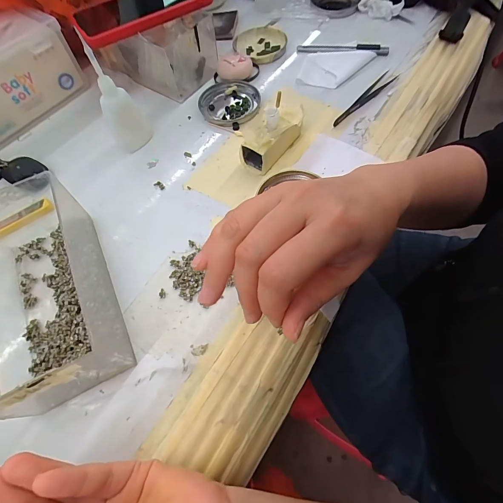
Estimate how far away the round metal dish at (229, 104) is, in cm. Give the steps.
Opposite edges: (198, 104), (260, 104)
Actual size across the view ≈ 8.2 cm
Size in pixels = 260 - 198 = 62 px
Focal length ≈ 300 px
Distance = focal length * actual size / size in pixels = 300 * 8.2 / 62 = 39.7 cm
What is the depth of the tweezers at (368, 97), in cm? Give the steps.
Opposite edges: (335, 127), (394, 75)
Actual size across the view ≈ 10.0 cm
Size in pixels = sqrt((394 - 335)^2 + (127 - 75)^2) = 79 px
Distance = focal length * actual size / size in pixels = 300 * 10.0 / 79 = 38.0 cm
